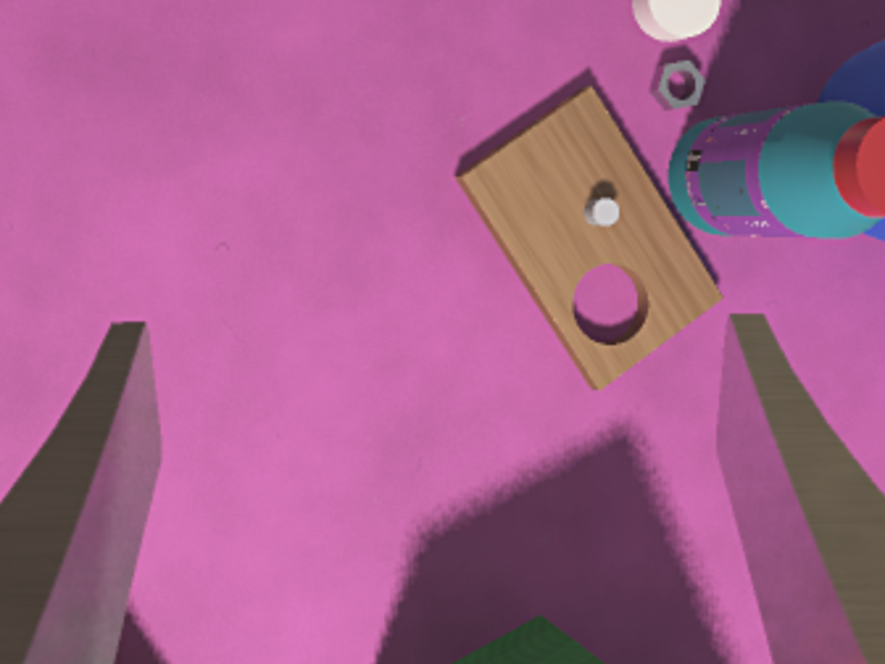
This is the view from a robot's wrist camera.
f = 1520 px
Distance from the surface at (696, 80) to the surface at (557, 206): 2.7 in
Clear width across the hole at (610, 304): 1.1 in
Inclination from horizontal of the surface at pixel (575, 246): 0 deg
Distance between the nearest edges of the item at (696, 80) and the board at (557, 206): 0.8 in
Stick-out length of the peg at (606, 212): 0.4 in
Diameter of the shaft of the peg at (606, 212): 0.4 in
